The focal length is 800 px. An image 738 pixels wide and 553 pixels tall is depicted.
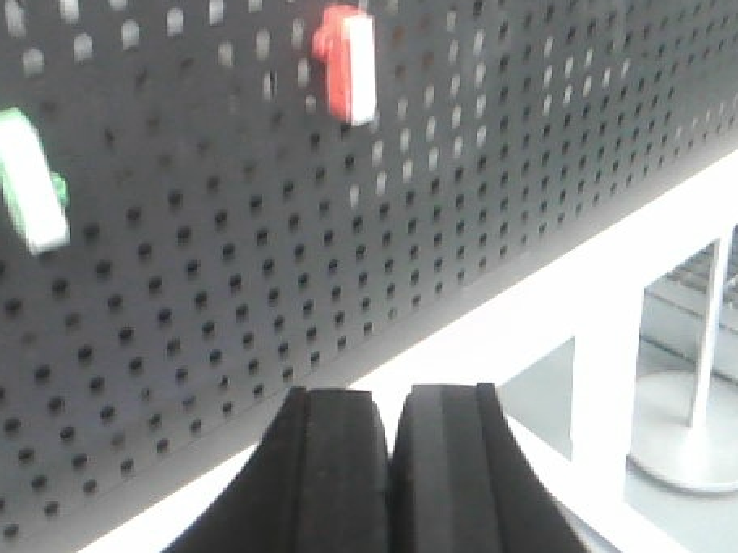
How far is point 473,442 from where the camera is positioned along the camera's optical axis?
0.311ft

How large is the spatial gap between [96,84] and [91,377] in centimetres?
11.6

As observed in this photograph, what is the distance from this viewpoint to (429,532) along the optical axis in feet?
0.26

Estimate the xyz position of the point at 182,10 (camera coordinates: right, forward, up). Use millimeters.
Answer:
(-65, 277, 93)

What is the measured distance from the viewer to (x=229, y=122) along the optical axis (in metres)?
0.31

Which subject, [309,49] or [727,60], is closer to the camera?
[309,49]

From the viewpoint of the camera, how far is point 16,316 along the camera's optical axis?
11.38 inches

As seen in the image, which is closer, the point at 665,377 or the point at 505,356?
the point at 505,356

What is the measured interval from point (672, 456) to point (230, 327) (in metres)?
1.21

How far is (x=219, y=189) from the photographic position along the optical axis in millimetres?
316

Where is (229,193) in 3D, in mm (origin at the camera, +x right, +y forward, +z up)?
(-56, 319, 33)

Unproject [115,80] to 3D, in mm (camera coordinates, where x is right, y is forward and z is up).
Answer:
(-86, 274, 67)

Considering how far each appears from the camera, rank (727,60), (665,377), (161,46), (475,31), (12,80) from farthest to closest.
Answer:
(665,377) → (727,60) → (475,31) → (161,46) → (12,80)

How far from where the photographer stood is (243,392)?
371mm

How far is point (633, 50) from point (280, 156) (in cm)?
23.4

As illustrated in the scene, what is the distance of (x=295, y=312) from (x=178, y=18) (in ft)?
0.47

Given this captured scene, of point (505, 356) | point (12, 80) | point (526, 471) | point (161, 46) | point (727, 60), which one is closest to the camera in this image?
point (526, 471)

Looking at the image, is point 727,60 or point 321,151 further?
point 727,60

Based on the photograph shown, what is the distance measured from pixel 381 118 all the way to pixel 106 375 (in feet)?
0.52

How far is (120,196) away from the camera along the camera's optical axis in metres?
0.29

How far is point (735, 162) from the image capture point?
0.57m

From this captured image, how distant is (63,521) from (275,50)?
0.697 feet

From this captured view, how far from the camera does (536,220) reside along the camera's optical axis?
0.46 m
